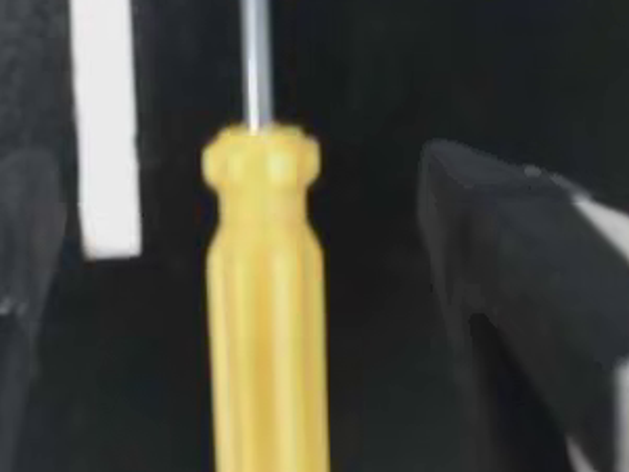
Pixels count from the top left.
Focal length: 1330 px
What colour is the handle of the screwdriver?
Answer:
Yellow
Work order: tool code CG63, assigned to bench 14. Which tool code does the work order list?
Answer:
CG63
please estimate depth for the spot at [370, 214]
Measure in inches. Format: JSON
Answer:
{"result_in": 8.5}
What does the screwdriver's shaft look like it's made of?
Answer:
The shaft seems to be made of shiny metal.
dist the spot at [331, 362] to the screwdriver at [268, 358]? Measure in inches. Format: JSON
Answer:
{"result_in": 0.7}
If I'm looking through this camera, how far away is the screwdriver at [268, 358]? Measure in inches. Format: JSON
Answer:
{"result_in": 8.1}
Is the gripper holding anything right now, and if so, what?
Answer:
No, nothing
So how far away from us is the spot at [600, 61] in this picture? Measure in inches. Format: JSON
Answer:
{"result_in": 8.4}
